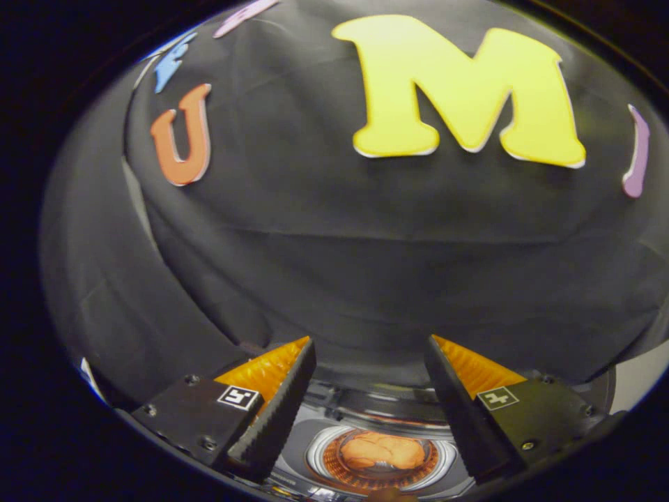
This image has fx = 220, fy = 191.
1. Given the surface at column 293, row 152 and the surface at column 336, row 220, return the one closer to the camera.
The surface at column 293, row 152
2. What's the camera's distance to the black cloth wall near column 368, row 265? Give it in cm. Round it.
44 centimetres
